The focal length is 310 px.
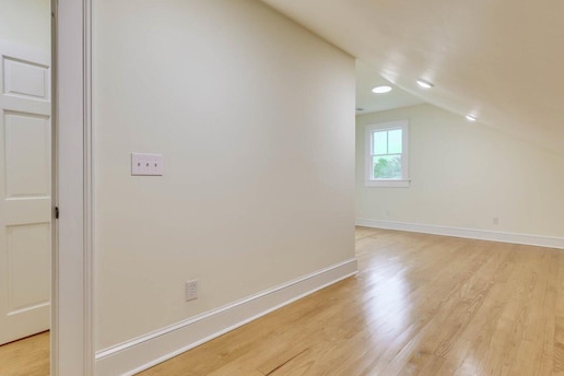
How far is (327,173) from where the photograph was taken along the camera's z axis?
283cm

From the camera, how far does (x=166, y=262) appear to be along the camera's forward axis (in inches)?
67.8

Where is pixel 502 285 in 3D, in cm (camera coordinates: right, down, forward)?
(206, 91, 271)

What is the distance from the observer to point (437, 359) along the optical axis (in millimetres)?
1608

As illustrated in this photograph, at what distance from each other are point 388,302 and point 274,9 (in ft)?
7.92

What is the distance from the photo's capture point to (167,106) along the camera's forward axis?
172cm

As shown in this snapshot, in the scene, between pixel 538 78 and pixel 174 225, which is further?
pixel 174 225

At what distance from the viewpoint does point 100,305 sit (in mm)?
1501

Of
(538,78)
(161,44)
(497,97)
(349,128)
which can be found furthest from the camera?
(349,128)

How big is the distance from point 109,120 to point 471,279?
3277mm

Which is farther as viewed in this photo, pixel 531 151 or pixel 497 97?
pixel 531 151

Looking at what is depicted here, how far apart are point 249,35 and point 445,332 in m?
2.36

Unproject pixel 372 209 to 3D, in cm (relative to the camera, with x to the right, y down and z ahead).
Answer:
(192, 45, 632)

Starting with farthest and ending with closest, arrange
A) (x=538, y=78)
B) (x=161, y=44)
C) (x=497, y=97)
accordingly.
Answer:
(x=497, y=97) > (x=161, y=44) > (x=538, y=78)

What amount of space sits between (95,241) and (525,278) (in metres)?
3.66

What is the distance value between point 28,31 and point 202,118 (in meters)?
1.35

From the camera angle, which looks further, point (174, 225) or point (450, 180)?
point (450, 180)

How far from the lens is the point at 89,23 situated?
144 centimetres

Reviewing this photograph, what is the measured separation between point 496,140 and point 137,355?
17.8 ft

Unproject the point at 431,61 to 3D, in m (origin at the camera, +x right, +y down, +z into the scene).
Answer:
(0.92, -0.78, 1.82)

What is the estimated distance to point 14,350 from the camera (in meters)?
1.90

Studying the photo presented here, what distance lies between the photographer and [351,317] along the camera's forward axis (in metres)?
2.16

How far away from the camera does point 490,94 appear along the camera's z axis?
201 centimetres
